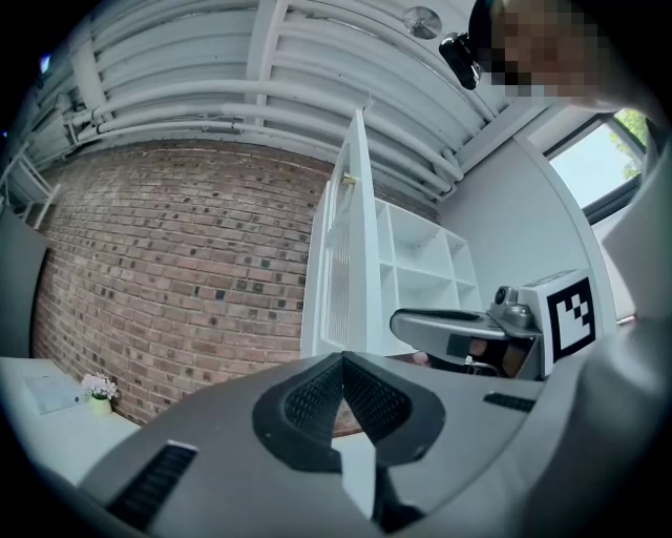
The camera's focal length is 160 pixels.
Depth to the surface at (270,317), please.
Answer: About 63.9 centimetres.
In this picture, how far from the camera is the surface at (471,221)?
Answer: About 112.5 centimetres.
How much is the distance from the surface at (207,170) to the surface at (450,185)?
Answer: About 189.3 centimetres.
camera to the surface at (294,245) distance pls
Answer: About 78.3 centimetres.
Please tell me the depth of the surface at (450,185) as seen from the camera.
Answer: About 116.0 centimetres.
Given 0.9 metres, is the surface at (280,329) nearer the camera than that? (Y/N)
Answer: Y.
